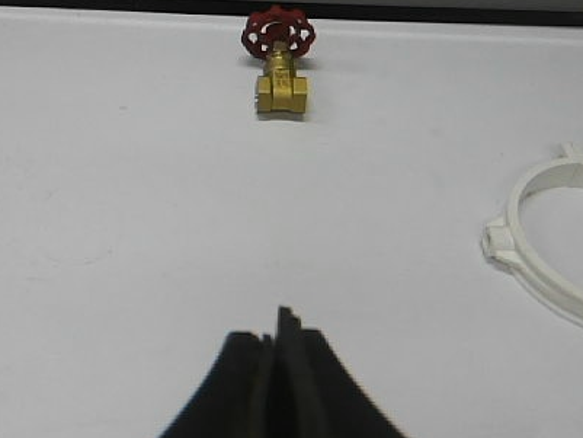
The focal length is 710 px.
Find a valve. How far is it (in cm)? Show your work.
Location: (278, 35)
Opposite edges: (275, 110), (279, 7)
Size in the image = √((279 - 275)² + (110 - 7)²) = 103 px
Actual size ≈ 7.2 cm
Depth = focal length × actual size / size in the image = 710 × 7.2 / 103 = 49.6 cm
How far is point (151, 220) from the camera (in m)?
0.420
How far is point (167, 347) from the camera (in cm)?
36.3
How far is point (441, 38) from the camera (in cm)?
56.7
